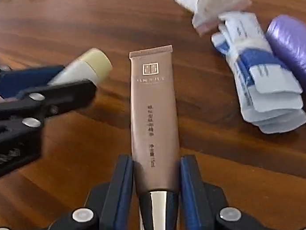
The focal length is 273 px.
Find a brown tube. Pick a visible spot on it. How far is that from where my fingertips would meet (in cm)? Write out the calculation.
Where the fingertips would meet: at (156, 169), depth ≈ 12.9 cm
Brown tube: at (153, 110), depth ≈ 13.1 cm
Ahead = object depth - fingertip depth = 13.1 - 12.9 = 0.2 cm
Right of the fingertips ≈ -0.1 cm
Down from the fingertips ≈ -2.9 cm
Straight-line distance = sqrt(ahead^2 + right^2 + down^2) = sqrt(0.2^2 + (-0.1)^2 + (-2.9)^2) = 2.9 cm
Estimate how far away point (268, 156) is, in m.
0.14
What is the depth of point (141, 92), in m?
0.14
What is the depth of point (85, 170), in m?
0.15
